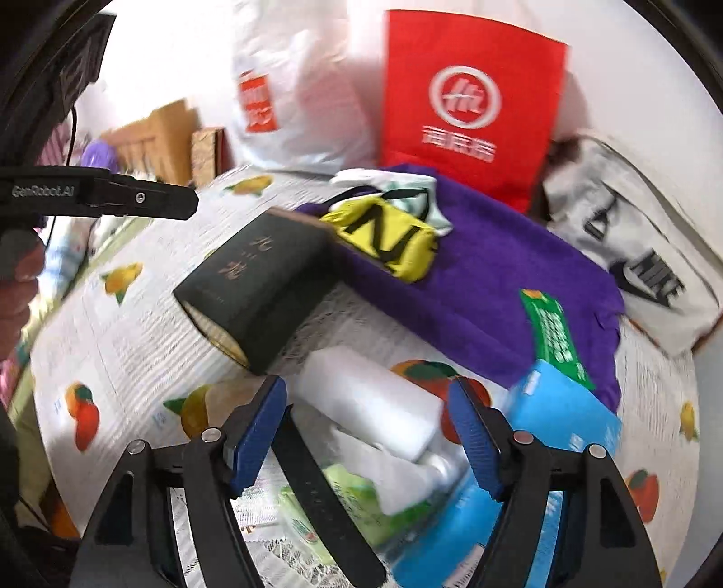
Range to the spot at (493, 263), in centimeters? Depth: 28.4 cm.
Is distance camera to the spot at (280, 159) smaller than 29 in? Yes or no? Yes.
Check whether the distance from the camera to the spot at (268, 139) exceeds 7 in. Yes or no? Yes.
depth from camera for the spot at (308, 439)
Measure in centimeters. That's 17.2 cm.
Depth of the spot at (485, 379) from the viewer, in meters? I'd say 0.203 m.
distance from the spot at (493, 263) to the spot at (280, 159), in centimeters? ~33.9 cm
